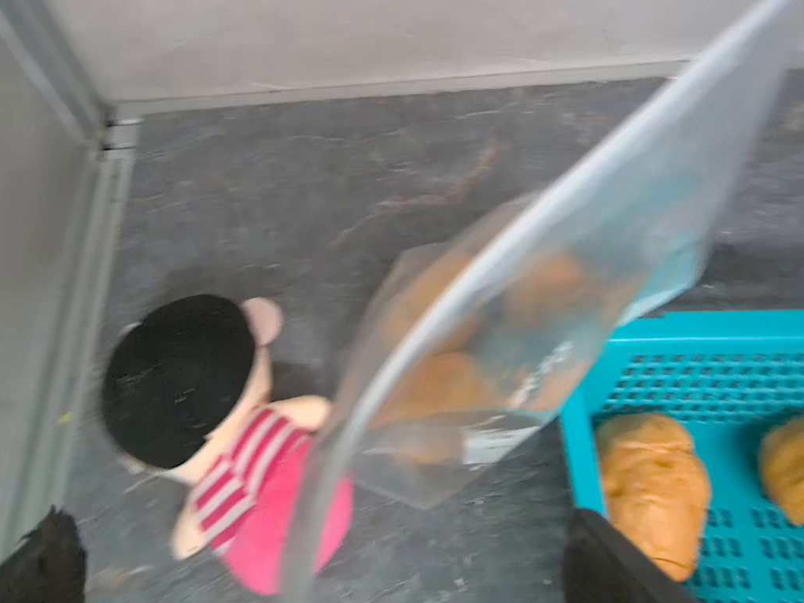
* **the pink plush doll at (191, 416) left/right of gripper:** left
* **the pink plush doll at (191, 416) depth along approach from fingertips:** 7.3 inches
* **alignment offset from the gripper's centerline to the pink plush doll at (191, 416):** left 3.2 inches, then down 5.7 inches
